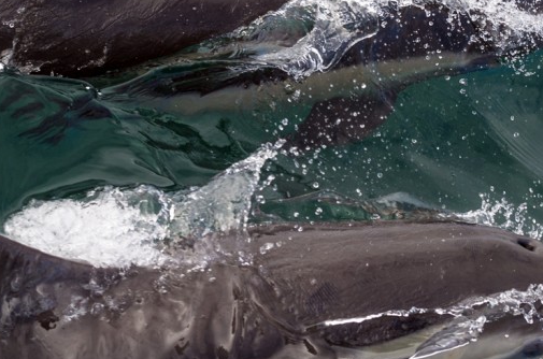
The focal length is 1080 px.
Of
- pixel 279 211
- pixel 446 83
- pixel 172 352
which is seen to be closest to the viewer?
pixel 172 352

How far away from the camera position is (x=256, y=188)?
6.26 metres

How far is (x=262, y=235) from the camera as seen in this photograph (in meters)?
5.63

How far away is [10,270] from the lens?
4909mm

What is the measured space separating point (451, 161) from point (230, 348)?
2846mm

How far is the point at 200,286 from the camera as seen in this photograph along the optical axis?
17.3 feet

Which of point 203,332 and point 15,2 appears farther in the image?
point 15,2

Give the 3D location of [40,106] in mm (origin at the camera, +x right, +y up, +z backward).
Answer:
(-1434, 450, -6651)

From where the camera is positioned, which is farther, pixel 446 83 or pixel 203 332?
pixel 446 83

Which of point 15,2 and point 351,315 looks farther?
point 15,2

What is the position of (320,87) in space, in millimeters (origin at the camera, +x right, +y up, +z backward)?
(350, 651, -7606)

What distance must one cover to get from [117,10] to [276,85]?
4.21ft

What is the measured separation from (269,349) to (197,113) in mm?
2489

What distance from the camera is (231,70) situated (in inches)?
286

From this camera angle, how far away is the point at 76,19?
6.84m

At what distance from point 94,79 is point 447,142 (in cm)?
250

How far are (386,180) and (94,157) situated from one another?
6.26 ft

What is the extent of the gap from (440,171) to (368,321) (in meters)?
2.22

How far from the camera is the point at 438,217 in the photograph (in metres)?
6.13

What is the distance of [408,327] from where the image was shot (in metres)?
5.38

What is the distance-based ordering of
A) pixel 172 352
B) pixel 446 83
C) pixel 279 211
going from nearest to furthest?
pixel 172 352
pixel 279 211
pixel 446 83

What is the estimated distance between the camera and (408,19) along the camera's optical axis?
7.78 meters

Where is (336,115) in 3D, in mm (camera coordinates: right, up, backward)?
(445, 442, -7422)
